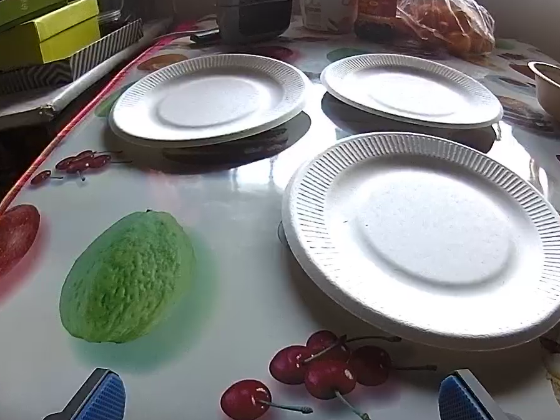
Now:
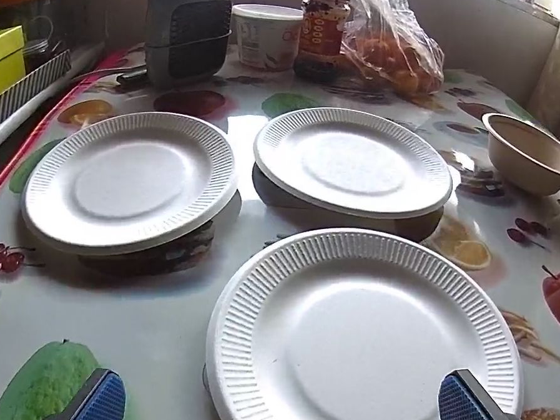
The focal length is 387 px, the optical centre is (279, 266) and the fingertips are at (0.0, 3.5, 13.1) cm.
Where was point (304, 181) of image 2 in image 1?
[369, 102]
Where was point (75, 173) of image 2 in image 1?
[158, 99]
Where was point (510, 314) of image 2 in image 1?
out of view
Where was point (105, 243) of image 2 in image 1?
[189, 138]
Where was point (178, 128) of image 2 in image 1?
[252, 65]
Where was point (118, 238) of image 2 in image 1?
[201, 136]
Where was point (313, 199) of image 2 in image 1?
[378, 111]
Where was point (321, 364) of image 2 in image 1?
[390, 227]
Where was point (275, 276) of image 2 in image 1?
[345, 161]
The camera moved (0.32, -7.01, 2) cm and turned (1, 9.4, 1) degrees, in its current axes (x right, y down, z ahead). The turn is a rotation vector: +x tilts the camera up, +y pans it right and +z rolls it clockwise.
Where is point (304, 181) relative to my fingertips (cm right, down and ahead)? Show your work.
Match in image 1: (369, 102)
Lens distortion: too large to triangulate
Estimated depth ≈ 29.7 cm
Right of the camera = (x - centre x) × depth / focal length = (304 - 279) × 29.7 / 387 = 1.9 cm
Down from the camera = (y - centre y) × depth / focal length = (181 - 266) × 29.7 / 387 = -6.5 cm
Offset = (right, down, depth) - fingertips = (1.9, -6.5, 29.7) - (0.0, 3.5, 13.1) = (1.9, -10.0, 16.6) cm
Is that point where the fingertips would close? no
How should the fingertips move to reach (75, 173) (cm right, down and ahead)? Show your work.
Match in image 1: (158, 99)
Lens distortion: too large to triangulate
Estimated depth ≈ 28.2 cm
Right of the camera ≈ -17.0 cm
Down from the camera ≈ -7.7 cm
Offset = (right, down, depth) - fingertips = (-17.0, -7.7, 28.2) - (0.0, 3.5, 13.1) = (-17.0, -11.2, 15.1) cm
Is that point where the fingertips would close? no
